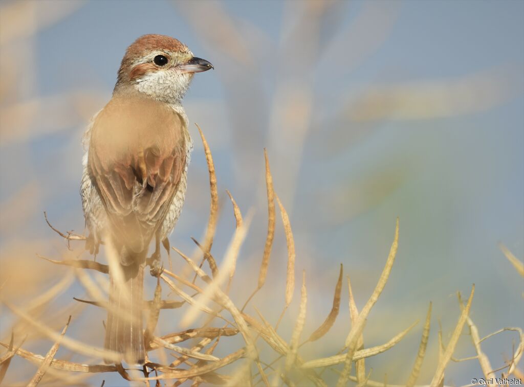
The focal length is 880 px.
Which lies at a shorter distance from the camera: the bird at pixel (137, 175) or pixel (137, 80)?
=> bird at pixel (137, 175)
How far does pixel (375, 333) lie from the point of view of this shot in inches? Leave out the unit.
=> 10.7
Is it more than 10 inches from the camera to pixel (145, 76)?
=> yes
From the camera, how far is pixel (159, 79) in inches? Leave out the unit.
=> 20.8
